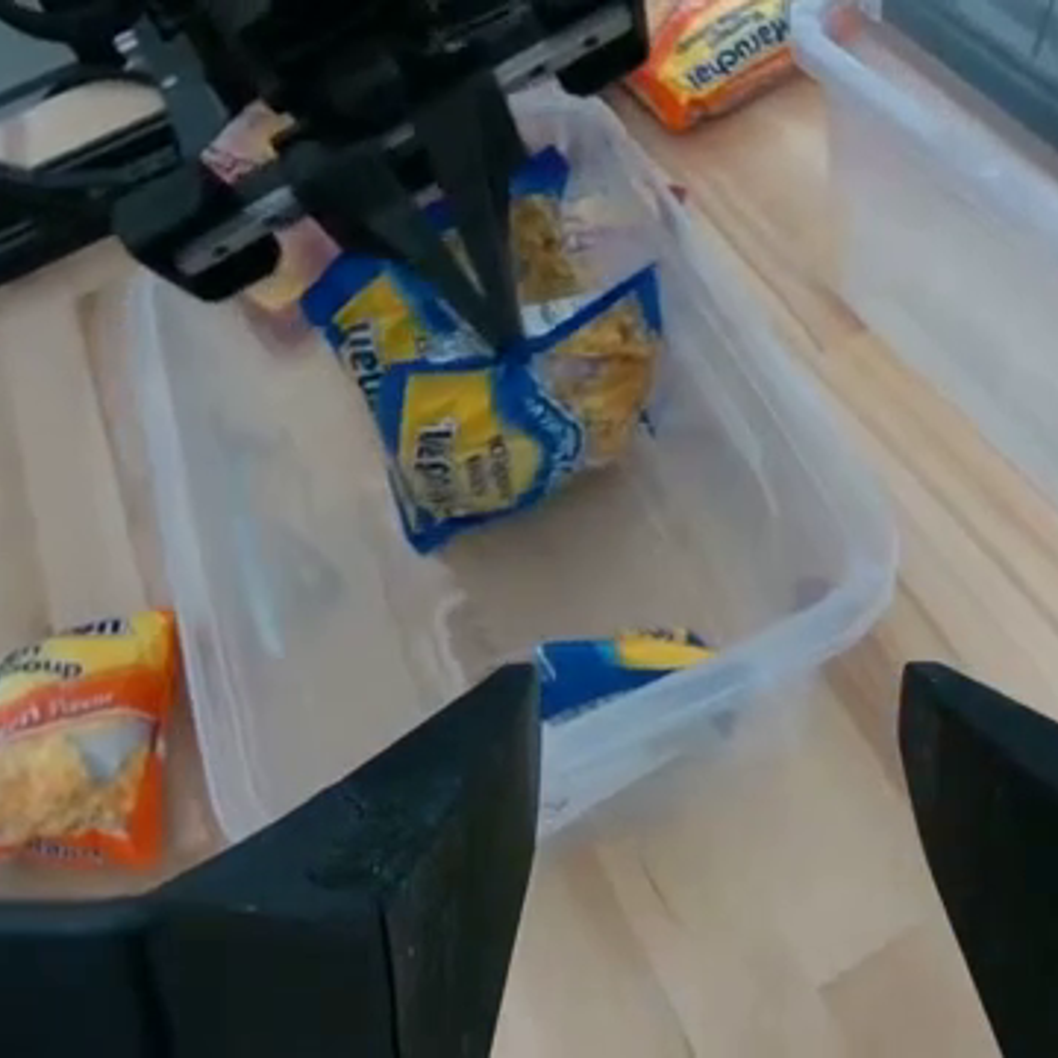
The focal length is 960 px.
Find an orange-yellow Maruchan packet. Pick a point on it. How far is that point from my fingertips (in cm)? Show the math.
Where the fingertips would meet: at (735, 699), depth ≈ 10.9 cm
Orange-yellow Maruchan packet: at (39, 783), depth ≈ 36.4 cm
Ahead = object depth − fingertip depth = 36.4 − 10.9 = 25.5 cm
Right of the fingertips ≈ -24.1 cm
Down from the fingertips ≈ 7.6 cm
Distance = √(ahead² + right² + down²) = √(25.5² + (-24.1)² + 7.6²) = 35.9 cm
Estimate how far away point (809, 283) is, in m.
0.50
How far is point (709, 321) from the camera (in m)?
0.33
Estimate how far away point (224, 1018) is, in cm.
4.0
